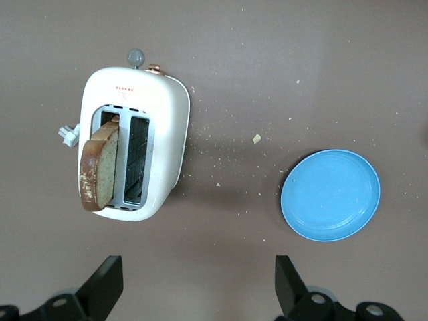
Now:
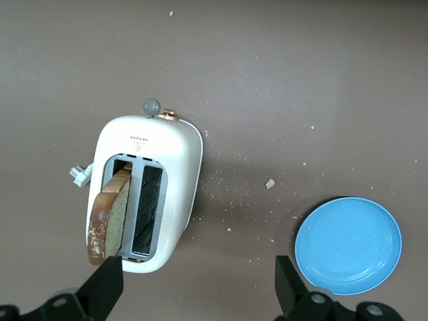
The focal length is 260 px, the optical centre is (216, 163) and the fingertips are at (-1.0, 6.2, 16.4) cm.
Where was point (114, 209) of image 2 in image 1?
[103, 156]
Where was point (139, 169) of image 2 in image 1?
[126, 120]
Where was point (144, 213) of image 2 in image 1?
[134, 167]
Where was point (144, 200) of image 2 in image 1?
[133, 154]
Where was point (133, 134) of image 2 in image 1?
[118, 85]
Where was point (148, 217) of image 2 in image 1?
[138, 172]
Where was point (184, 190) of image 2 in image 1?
[173, 143]
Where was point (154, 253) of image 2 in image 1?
[145, 202]
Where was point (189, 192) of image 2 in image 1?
[178, 145]
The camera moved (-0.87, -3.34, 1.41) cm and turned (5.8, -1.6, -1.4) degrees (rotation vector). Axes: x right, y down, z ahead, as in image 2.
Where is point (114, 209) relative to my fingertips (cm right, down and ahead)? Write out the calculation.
Match in image 1: (103, 156)
Lens distortion: small
With the camera's turn undone = (103, 156) rotated by (-5.8, 1.6, 1.4) degrees = (111, 180)
Shift in y = 180 - 209 = -29 px
Pixels from centre = 180 - 163 = 17 px
Depth = (focal length * move down - pixels from centre * move ahead) / shift = (260 * (-3.34) - 17 * 1.41) / (-29) = (-868.4 - 23.97) / (-29) = -892.37 / (-29) = 30.8 cm
Right of the camera = (x - centre x) * depth / focal length = (114 - 216) * 30.8 / 260 = -12.1 cm
Down from the camera = (y - centre y) * depth / focal length = (209 - 163) * 30.8 / 260 = 5.4 cm
From the fingertips = (right, down, depth) - fingertips = (-12.1, 5.4, 30.8) - (-1.0, 6.2, 16.4) = (-11.1, -0.8, 14.4) cm
Between the fingers? no
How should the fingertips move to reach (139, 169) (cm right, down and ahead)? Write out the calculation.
Match in image 1: (126, 120)
Lens distortion: small
With the camera's turn undone = (126, 120) rotated by (-5.8, 1.6, 1.4) degrees = (136, 145)
Shift in y = 145 - 169 = -24 px
Pixels from centre = 145 - 163 = -18 px
Depth = (focal length * move down - pixels from centre * move ahead) / shift = (260 * (-3.34) - (-18) * 1.41) / (-24) = (-868.4 - (-25.38)) / (-24) = -843.02 / (-24) = 35.1 cm
Right of the camera = (x - centre x) * depth / focal length = (139 - 216) * 35.1 / 260 = -10.4 cm
Down from the camera = (y - centre y) * depth / focal length = (169 - 163) * 35.1 / 260 = 0.8 cm
From the fingertips = (right, down, depth) - fingertips = (-10.4, 0.8, 35.1) - (-1.0, 6.2, 16.4) = (-9.4, -5.4, 18.7) cm
Between the fingers? no
